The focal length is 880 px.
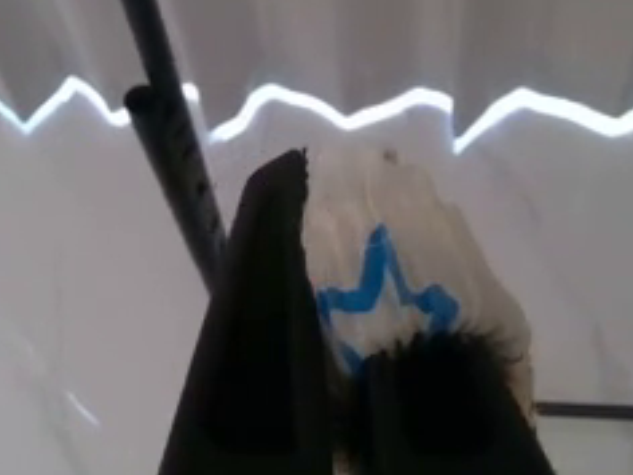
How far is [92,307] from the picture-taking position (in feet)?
4.412

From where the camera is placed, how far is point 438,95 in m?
1.429

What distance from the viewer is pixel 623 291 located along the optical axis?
4.253 feet

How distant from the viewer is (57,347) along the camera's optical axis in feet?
4.320

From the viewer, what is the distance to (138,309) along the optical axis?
4.389ft

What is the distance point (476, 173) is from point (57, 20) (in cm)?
72.0

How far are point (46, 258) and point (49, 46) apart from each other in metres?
0.365

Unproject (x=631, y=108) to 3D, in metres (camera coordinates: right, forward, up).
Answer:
(0.495, 1.410, 0.204)

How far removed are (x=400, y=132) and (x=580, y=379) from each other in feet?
1.572

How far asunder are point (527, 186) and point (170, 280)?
1.896ft

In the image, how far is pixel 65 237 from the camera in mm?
1406

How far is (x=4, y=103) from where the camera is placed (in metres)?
1.502

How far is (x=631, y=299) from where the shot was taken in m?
1.288

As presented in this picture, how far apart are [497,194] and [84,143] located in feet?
2.304

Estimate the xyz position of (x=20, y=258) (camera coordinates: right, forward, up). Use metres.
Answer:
(-0.486, 1.392, -0.036)

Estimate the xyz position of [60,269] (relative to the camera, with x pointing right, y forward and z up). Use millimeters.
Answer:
(-414, 1380, -53)

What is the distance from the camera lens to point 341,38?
4.367 feet
